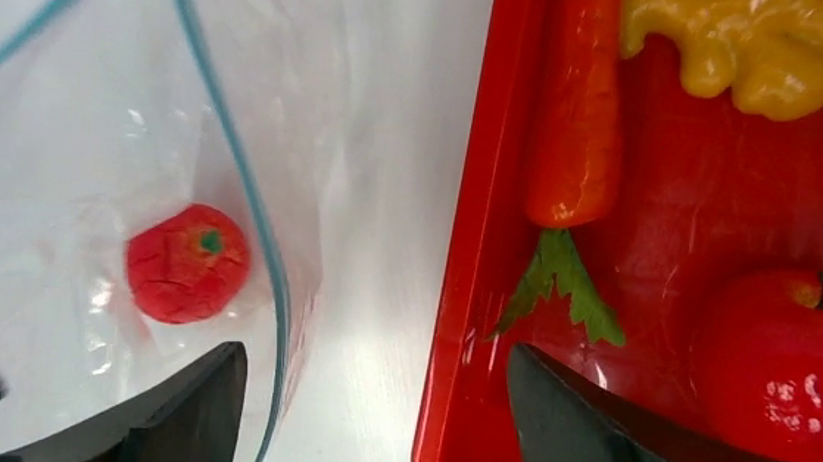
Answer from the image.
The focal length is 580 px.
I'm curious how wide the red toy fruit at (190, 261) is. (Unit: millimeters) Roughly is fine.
It measures about 64 millimeters.
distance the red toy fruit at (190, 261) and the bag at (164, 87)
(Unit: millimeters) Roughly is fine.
About 126 millimeters, straight-line.
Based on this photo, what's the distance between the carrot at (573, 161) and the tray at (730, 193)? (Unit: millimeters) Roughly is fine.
Best guess: 81 millimeters.
